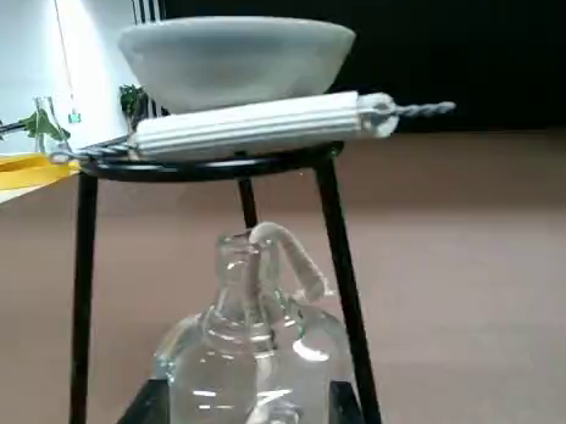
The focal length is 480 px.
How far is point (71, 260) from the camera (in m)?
0.43
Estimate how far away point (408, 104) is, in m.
1.22
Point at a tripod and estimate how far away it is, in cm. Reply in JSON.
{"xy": [211, 167], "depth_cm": 11.5}
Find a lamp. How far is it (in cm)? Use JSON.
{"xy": [248, 394], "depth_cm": 17.0}
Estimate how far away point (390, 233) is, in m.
0.46
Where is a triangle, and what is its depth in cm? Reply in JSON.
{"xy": [260, 126], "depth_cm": 11.5}
